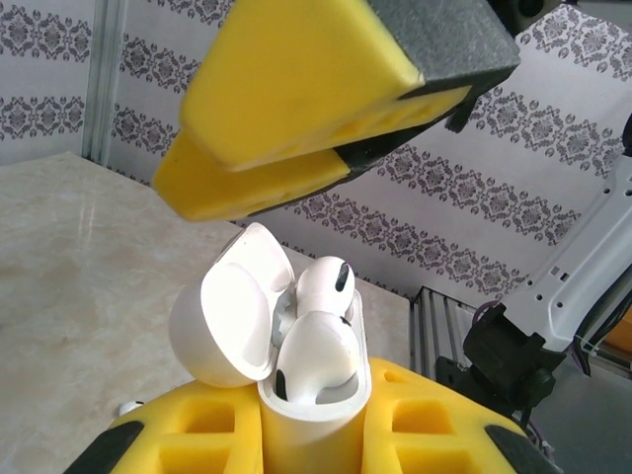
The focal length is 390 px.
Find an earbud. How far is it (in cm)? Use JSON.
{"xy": [319, 353], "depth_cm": 7.0}
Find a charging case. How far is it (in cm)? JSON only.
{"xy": [229, 320], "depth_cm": 6.9}
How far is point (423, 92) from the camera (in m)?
0.07
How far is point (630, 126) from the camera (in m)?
0.36
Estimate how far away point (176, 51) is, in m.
0.71
